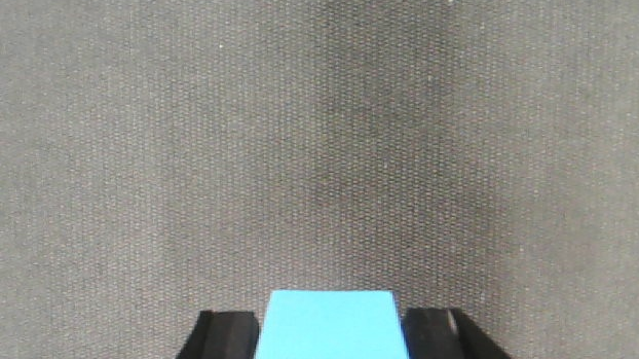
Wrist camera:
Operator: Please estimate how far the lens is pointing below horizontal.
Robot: About 86°.
